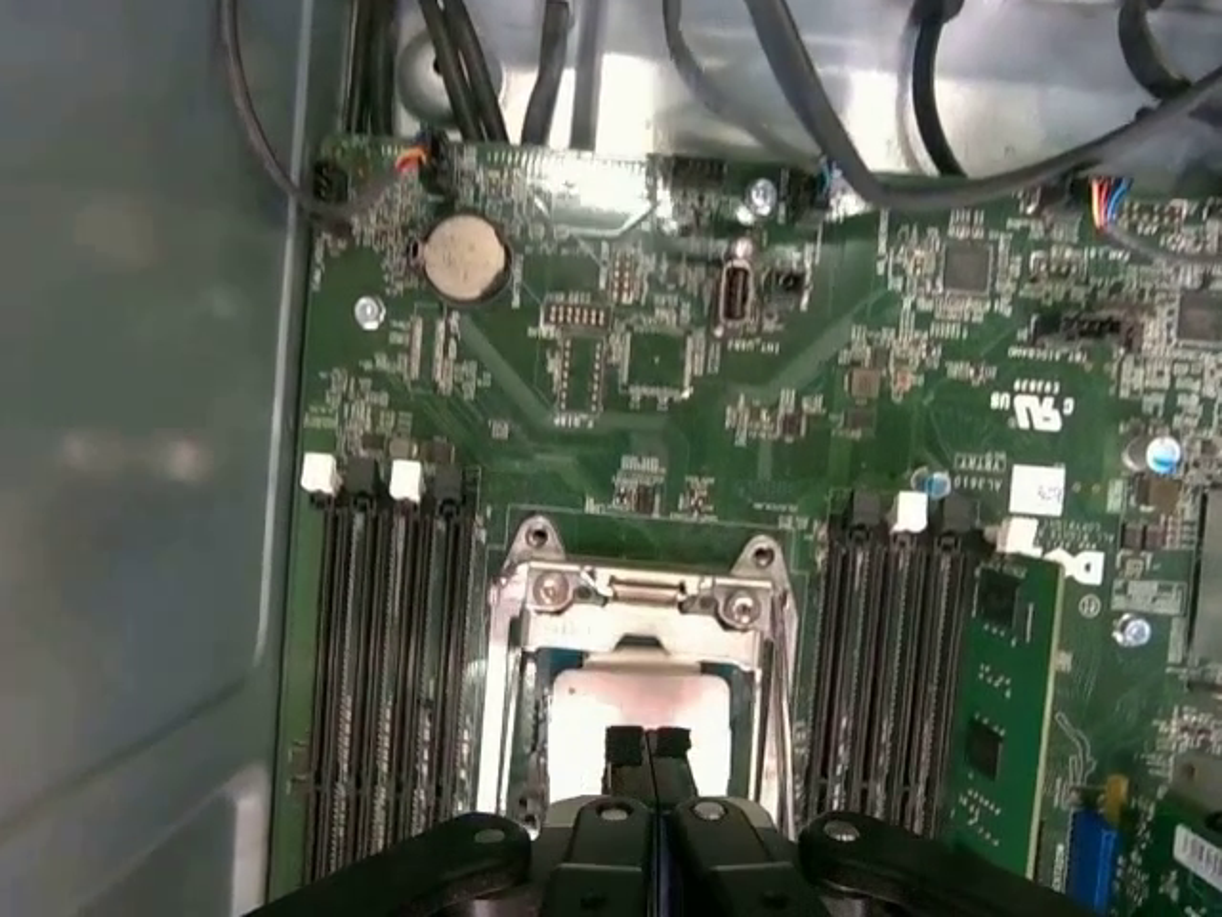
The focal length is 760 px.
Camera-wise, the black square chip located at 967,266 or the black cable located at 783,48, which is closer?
the black cable
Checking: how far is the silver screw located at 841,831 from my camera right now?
11 cm
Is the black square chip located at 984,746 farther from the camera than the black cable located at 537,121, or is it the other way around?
the black cable
